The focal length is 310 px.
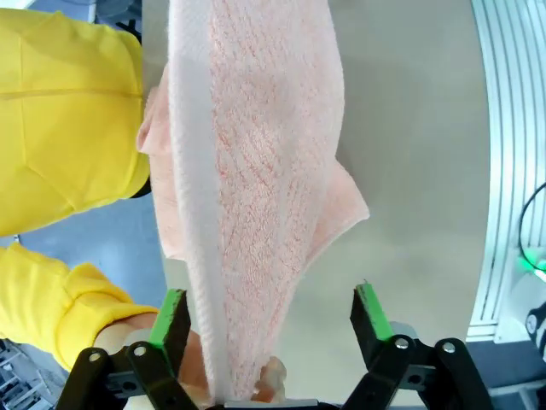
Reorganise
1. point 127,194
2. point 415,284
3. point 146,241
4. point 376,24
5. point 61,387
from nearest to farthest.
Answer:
point 376,24
point 415,284
point 127,194
point 146,241
point 61,387

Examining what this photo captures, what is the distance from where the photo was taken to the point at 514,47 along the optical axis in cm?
42.7

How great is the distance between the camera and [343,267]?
19.50 inches

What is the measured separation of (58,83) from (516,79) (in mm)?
820

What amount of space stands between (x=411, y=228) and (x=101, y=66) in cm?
57.6

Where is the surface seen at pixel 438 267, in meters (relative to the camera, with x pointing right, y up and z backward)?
(0.268, -0.093, -0.448)

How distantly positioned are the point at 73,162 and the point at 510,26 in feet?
2.829

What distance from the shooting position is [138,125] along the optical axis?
536mm

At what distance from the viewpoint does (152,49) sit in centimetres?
51.0

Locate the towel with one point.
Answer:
(256, 171)

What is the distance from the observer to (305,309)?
0.532 m

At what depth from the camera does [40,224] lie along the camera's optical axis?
40.1 cm

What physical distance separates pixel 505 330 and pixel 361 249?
1.537ft

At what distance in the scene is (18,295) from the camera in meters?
0.229

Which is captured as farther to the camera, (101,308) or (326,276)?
(326,276)

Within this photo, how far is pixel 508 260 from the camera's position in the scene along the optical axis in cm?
52.8

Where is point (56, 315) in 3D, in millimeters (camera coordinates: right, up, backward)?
(-181, -88, -205)
